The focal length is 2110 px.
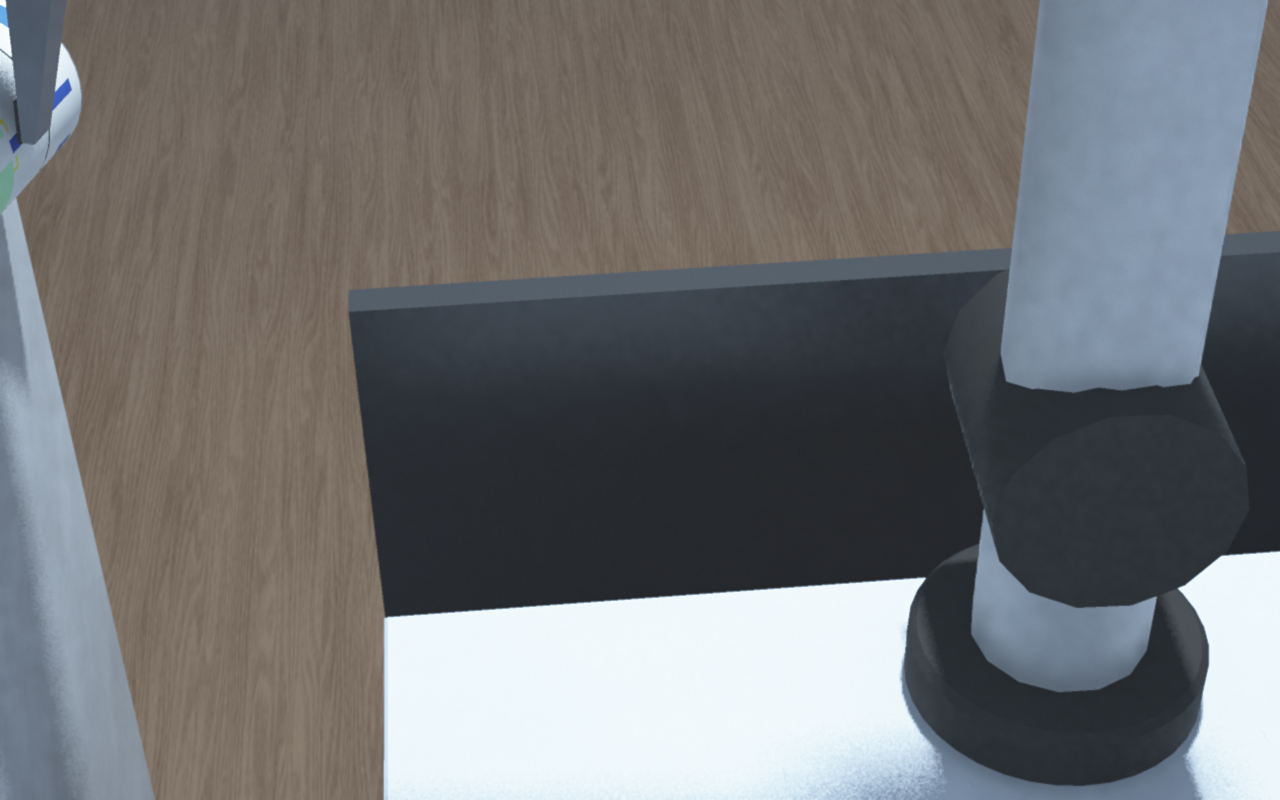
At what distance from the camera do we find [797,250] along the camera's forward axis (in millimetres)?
2638

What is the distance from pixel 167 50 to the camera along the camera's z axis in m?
3.06

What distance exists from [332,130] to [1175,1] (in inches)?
87.27

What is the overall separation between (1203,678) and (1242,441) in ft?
0.88

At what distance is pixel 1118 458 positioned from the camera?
870mm

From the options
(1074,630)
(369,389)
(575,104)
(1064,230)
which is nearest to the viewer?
(1064,230)

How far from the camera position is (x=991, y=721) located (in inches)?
38.14

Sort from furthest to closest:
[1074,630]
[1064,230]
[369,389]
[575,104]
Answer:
1. [575,104]
2. [369,389]
3. [1074,630]
4. [1064,230]

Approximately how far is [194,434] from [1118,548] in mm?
1625

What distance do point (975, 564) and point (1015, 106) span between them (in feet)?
6.41

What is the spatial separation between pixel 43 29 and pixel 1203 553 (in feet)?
1.70

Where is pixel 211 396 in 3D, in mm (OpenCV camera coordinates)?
(-491, -4, 2420)

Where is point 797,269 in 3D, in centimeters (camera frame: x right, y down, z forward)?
(8.4, -7.0, 113.2)

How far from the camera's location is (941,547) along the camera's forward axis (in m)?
1.25

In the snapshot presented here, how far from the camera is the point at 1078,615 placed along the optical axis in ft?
3.12

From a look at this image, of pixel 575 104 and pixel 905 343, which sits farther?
pixel 575 104

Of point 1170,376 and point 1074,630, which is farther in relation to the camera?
point 1074,630

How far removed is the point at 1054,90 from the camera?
810 millimetres

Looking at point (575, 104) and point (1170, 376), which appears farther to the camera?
point (575, 104)

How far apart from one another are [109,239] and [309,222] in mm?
252

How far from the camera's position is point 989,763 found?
3.223ft

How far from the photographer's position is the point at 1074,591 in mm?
915

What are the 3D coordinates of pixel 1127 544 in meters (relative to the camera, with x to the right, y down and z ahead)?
(0.208, 0.062, 0.900)
